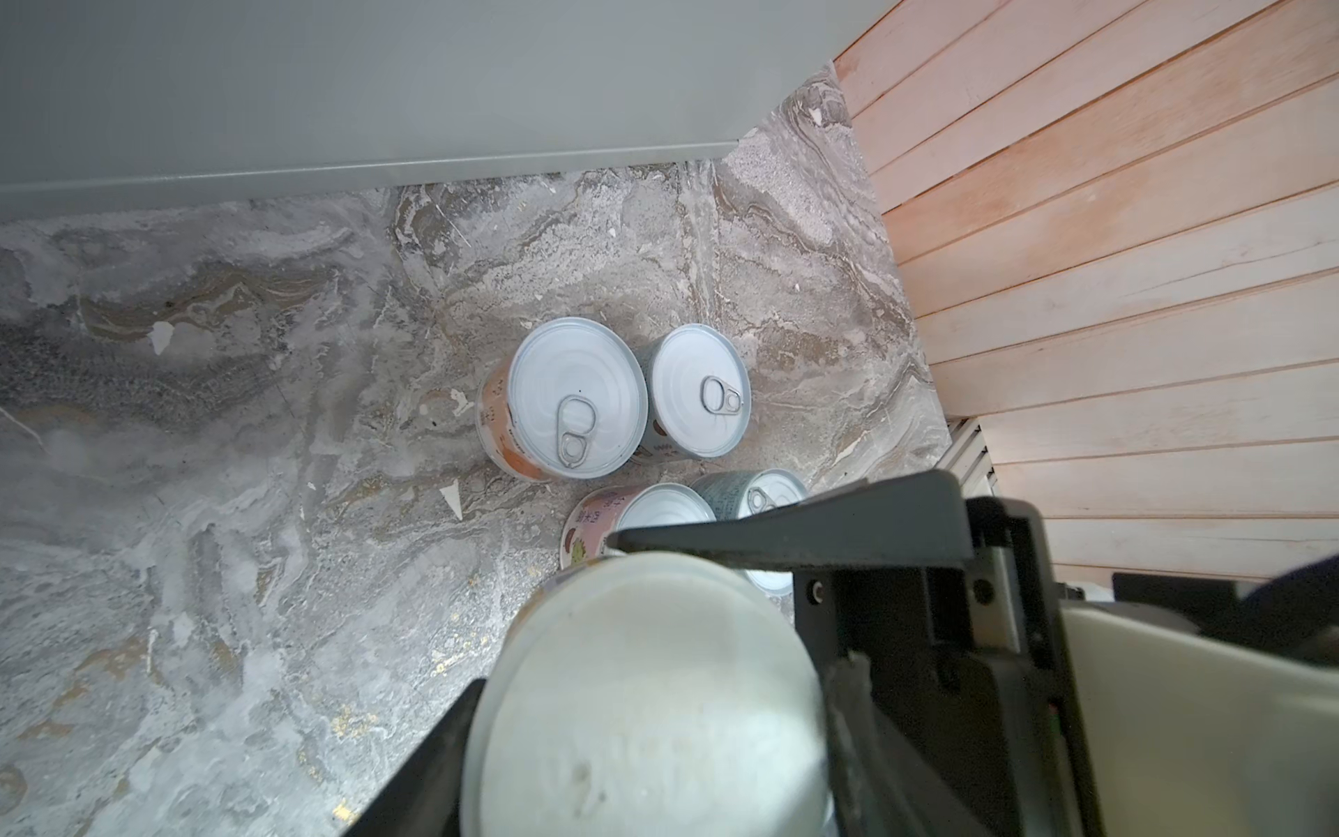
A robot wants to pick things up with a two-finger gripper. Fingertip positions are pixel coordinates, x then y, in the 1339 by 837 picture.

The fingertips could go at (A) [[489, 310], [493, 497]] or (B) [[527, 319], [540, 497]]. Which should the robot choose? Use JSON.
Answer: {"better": "B", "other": "slips"}

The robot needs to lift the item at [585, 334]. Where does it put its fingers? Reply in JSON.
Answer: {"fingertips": [[524, 324], [589, 488]]}

